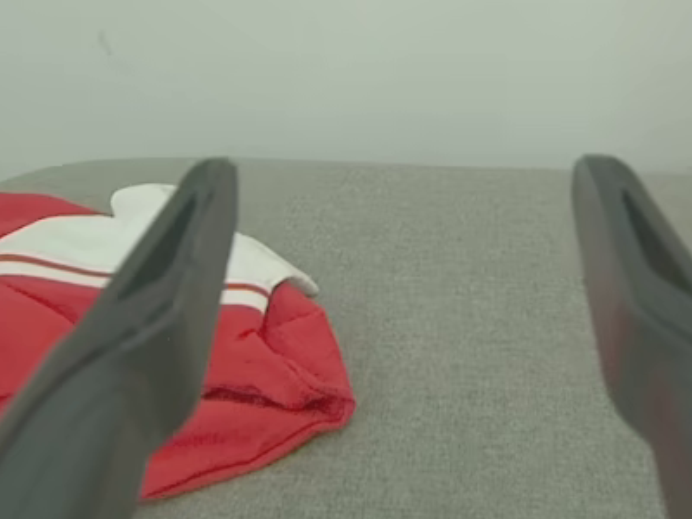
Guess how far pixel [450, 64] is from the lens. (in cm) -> 62.2 cm
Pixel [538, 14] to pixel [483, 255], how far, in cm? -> 26.9 cm
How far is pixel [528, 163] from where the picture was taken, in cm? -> 65.3 cm
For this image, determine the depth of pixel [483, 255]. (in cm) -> 40.5 cm
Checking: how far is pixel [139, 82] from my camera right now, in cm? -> 66.8 cm
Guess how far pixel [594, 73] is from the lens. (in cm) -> 60.8 cm
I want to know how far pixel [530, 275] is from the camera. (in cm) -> 38.6 cm
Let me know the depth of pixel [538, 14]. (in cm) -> 59.3 cm
